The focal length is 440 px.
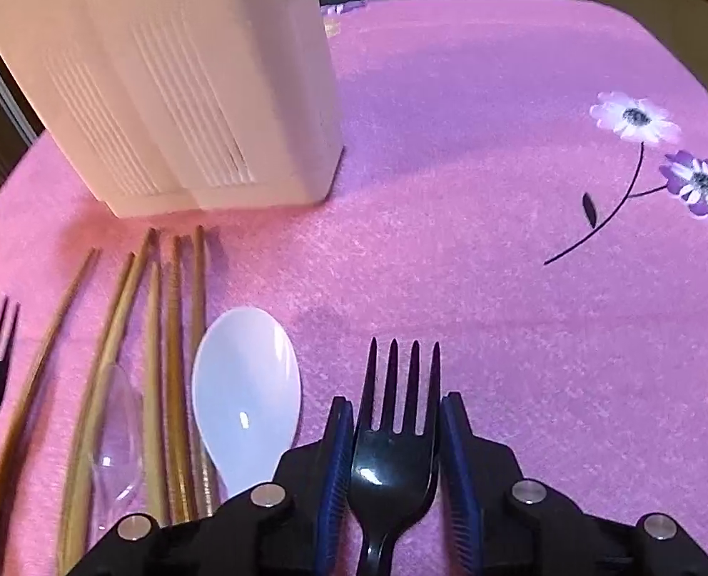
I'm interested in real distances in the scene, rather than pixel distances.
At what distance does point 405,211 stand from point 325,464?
11.9 centimetres

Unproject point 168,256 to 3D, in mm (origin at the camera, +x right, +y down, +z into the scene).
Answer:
(-88, -15, 196)

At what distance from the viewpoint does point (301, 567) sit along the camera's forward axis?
0.209 feet

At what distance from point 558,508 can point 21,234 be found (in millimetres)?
344

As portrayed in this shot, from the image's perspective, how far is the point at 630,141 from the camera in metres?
0.186

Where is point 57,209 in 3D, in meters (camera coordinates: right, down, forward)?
(-0.208, -0.056, 0.253)

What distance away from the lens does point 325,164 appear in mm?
186

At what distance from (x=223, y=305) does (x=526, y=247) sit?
12.2 centimetres

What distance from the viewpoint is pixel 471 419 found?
5.02 inches

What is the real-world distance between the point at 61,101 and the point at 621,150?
0.875 ft

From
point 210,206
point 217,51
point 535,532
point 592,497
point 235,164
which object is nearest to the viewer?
point 535,532

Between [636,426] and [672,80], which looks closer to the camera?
[636,426]

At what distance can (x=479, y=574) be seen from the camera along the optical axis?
0.063 meters

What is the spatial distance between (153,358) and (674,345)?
7.74 inches

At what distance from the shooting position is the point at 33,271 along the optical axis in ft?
0.723

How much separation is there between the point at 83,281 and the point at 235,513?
0.183 meters

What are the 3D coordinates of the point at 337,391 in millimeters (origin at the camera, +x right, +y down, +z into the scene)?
(-5, 34, 142)

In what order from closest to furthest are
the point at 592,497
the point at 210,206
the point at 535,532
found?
the point at 535,532 → the point at 592,497 → the point at 210,206

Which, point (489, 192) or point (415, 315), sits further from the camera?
point (489, 192)

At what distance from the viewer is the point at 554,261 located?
154 millimetres

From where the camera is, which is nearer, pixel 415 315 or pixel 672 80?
pixel 415 315

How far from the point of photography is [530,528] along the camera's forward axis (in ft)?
0.222

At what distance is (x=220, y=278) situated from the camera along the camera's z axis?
181 mm
